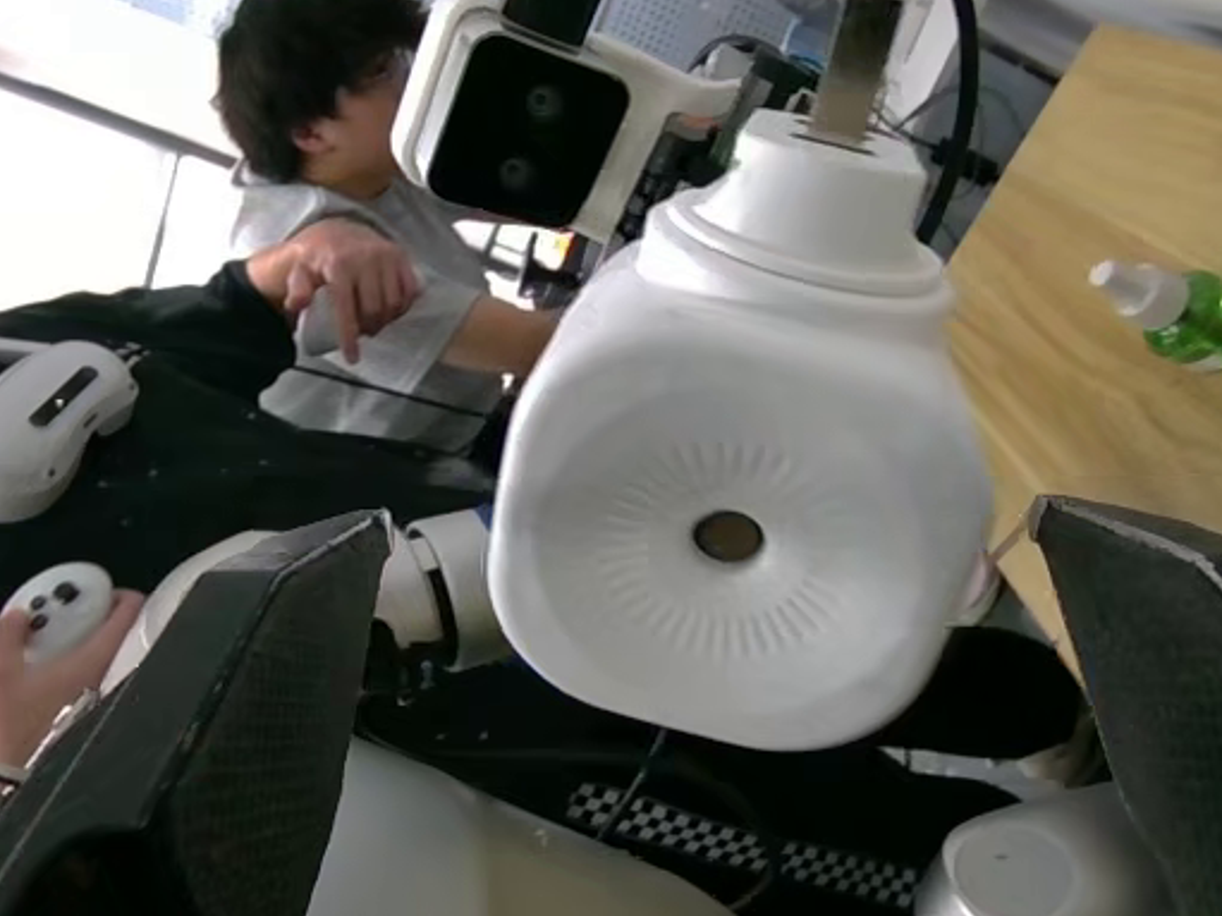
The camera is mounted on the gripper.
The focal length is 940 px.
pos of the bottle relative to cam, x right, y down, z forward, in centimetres 26.2, -5.0, 42.5
